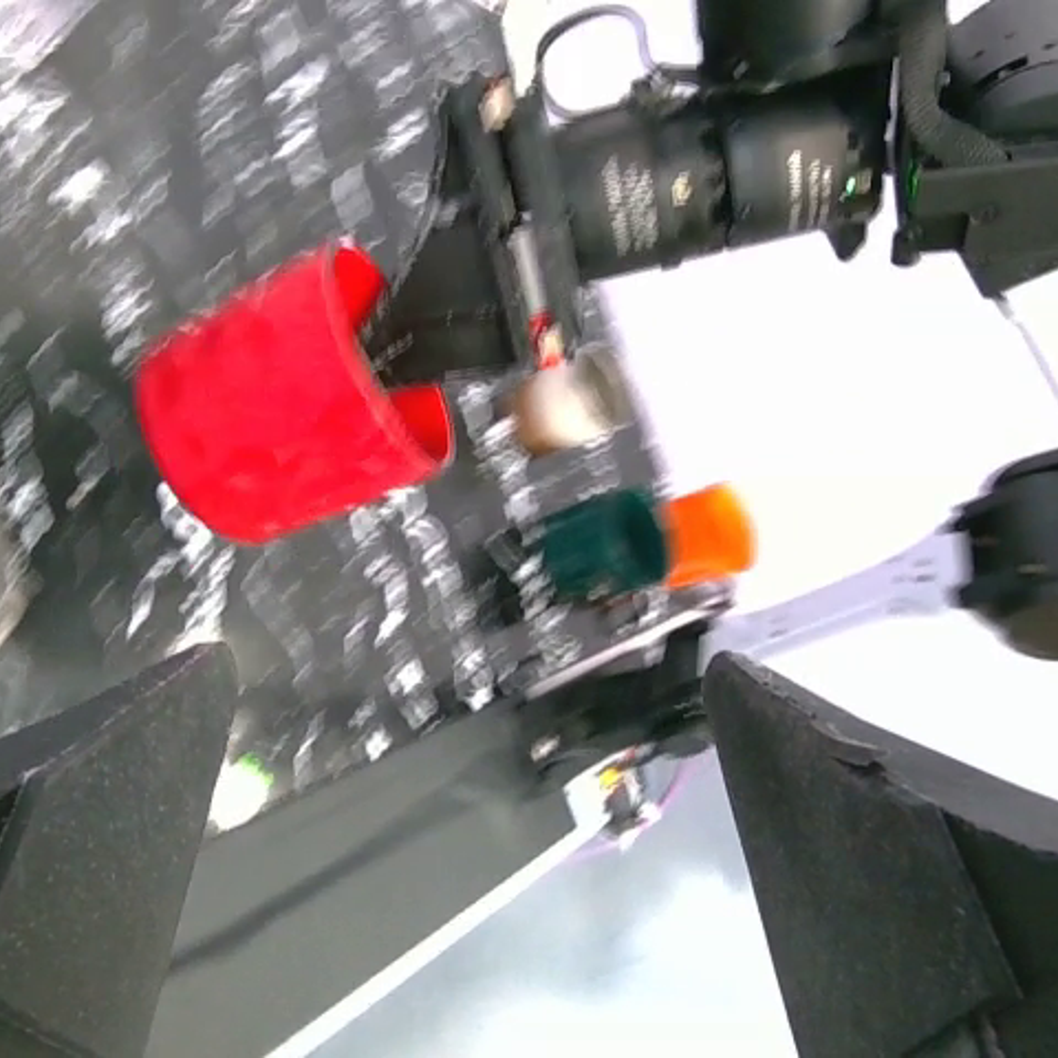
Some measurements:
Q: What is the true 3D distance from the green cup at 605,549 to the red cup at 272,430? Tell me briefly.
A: About 44.5 centimeters apart.
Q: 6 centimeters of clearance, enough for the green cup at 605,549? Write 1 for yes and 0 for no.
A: 0
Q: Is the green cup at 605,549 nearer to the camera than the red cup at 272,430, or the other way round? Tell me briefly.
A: The red cup is nearer the lens.
